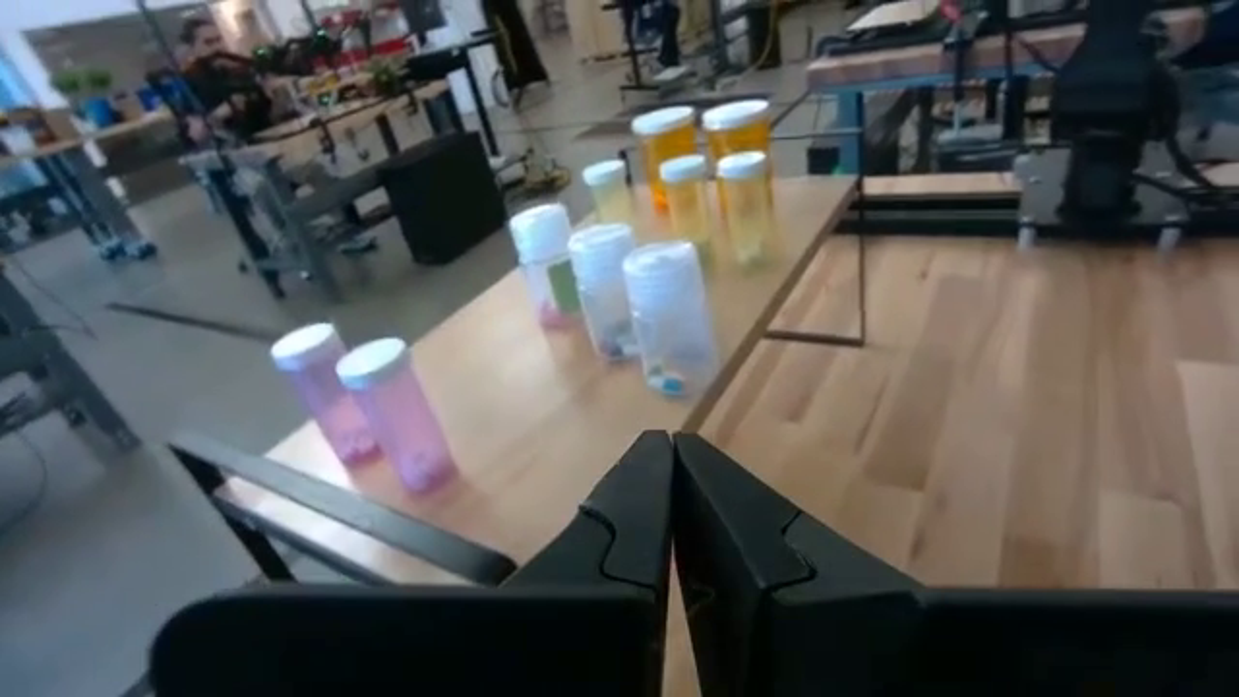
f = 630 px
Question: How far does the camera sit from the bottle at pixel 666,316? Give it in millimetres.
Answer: 267 mm.

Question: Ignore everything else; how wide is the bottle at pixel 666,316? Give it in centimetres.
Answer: 3.3 cm.

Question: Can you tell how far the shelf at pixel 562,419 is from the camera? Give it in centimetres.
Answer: 28.0 cm.

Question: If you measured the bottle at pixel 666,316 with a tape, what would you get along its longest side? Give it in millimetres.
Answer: 67 mm.

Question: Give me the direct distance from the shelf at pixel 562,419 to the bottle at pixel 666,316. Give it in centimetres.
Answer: 6.5 cm.

